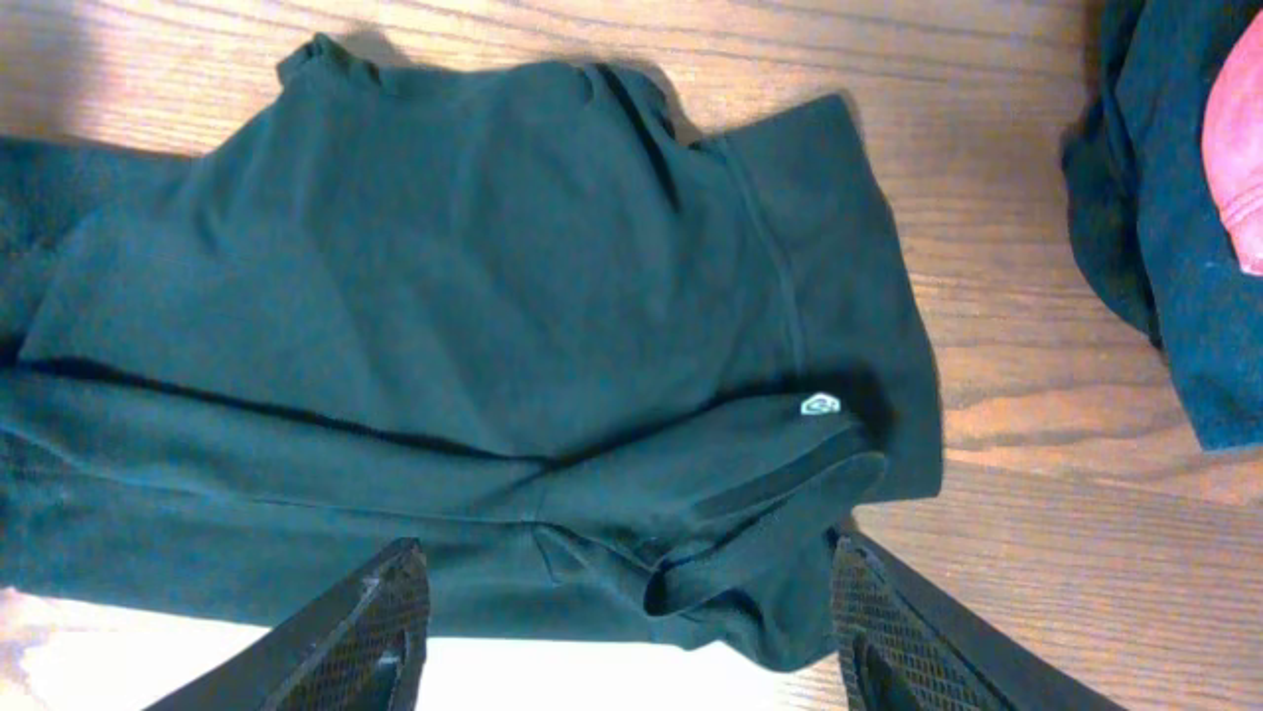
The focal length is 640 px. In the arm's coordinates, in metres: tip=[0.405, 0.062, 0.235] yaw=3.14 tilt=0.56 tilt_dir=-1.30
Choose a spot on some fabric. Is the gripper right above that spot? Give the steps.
Fabric: at (466, 322)
Spot straight below the gripper: (699, 473)
Error right in the image ≈ -0.129 m
Error up in the image ≈ 0.078 m
Image right, in the arm's axes = (cos(yaw), sin(yaw)) = (cos(3.14), sin(3.14)) = (-1.000, 0.002)
Image up, in the arm's axes = (-sin(yaw), cos(yaw)) = (-0.002, -1.000)
Move = error right × image right + error up × image up = -0.129 × (-1.000, 0.002) + 0.078 × (-0.002, -1.000) = (0.129, -0.078) m
Target = tip + move = (0.405, 0.062) + (0.129, -0.078) = (0.534, -0.016) m
Length of the move = √(0.129² + (-0.078)²) = 0.151 m
Lined up (within 0.02 m)? 0.151 ≥ 0.02, so no
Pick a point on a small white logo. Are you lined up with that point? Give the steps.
Small white logo: at (821, 403)
Spot straight below the gripper: (699, 473)
Error right in the image ≈ 0.057 m
Error up in the image ≈ 0.032 m
Image right, in the arm's axes = (cos(yaw), sin(yaw)) = (cos(3.14), sin(3.14)) = (-1.000, 0.002)
Image up, in the arm's axes = (-sin(yaw), cos(yaw)) = (-0.002, -1.000)
Move = error right × image right + error up × image up = 0.057 × (-1.000, 0.002) + 0.032 × (-0.002, -1.000) = (-0.057, -0.032) m
Target = tip + move = (0.405, 0.062) + (-0.057, -0.032) = (0.348, 0.030) m
Length of the move = √((-0.057)² + (-0.032)²) = 0.065 m
Lined up (within 0.02 m)? 0.065 ≥ 0.02, so no
